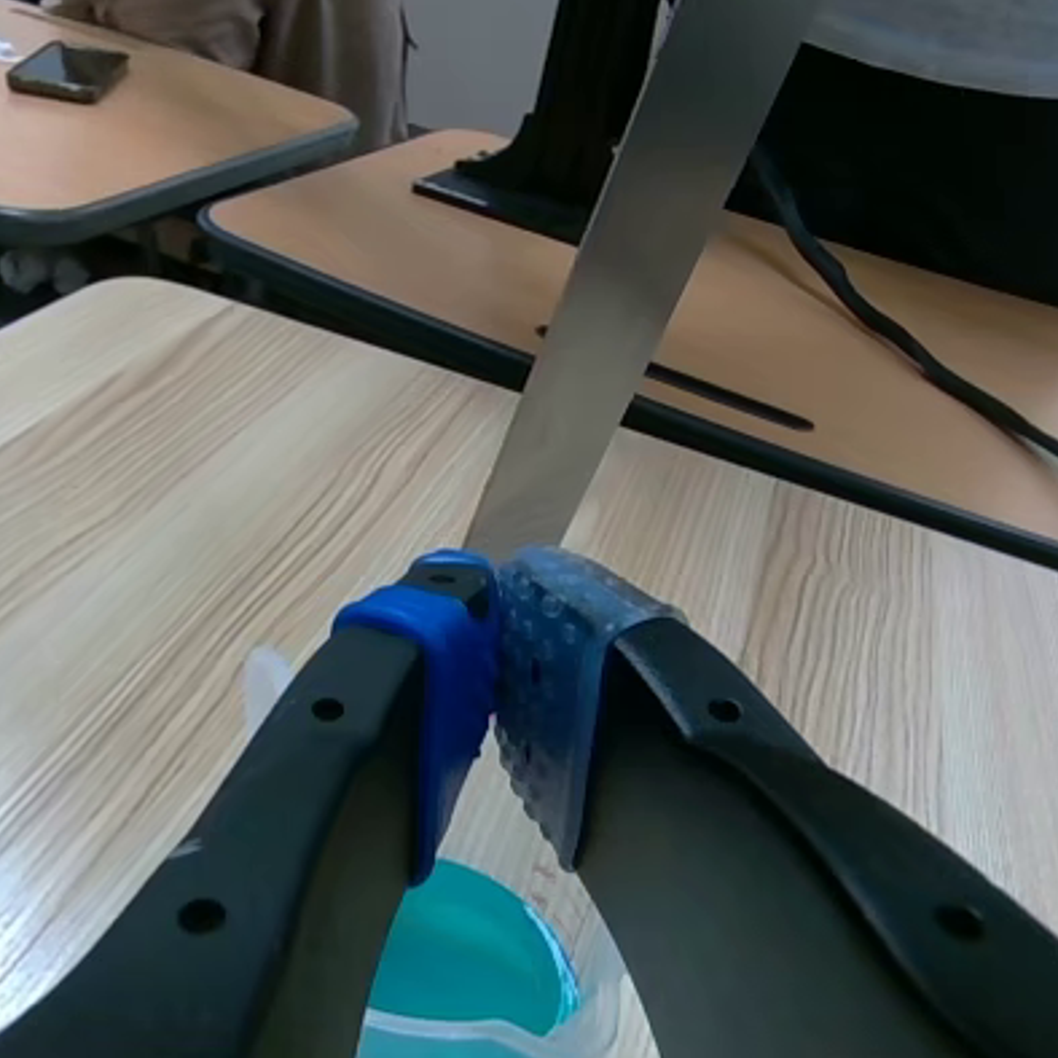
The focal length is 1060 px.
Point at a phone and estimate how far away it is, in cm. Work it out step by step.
Position in the image: (68, 71)
Opposite edges: (16, 63), (119, 80)
Size in pixels = √((119 - 16)² + (80 - 63)²) = 104 px
Physical size ≈ 9.0 cm
Distance = focal length · physical size / size in pixels = 1060 · 9.0 / 104 = 91.7 cm
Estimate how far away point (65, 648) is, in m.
0.377
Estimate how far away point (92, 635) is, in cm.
38.5
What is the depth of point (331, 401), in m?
0.560
